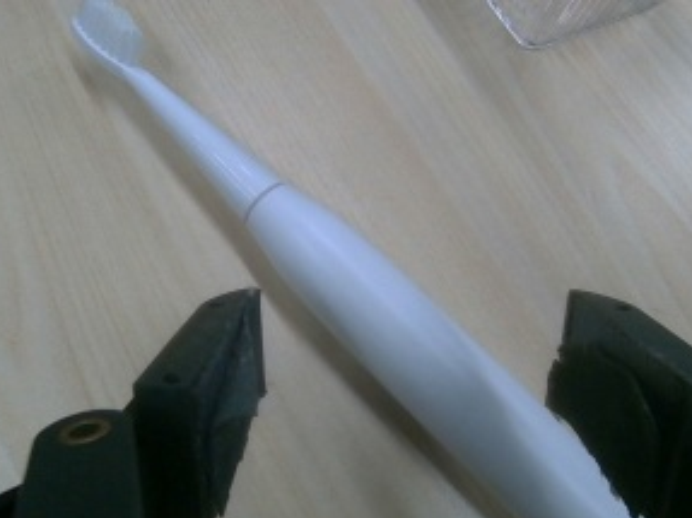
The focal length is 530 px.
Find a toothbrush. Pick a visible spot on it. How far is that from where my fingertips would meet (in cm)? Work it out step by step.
Where the fingertips would meet: pixel (404, 319), depth ≈ 11.2 cm
Toothbrush: pixel (461, 393), depth ≈ 12.8 cm
Forward = object depth - fingertip depth = 12.8 - 11.2 = 1.6 cm
Right of the fingertips ≈ 1.5 cm
Down from the fingertips ≈ 1.9 cm
Distance = sqrt(forward^2 + right^2 + down^2) = sqrt(1.6^2 + 1.5^2 + 1.9^2) = 2.9 cm
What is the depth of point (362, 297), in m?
0.133
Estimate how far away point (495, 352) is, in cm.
15.7
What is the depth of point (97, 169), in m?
0.155
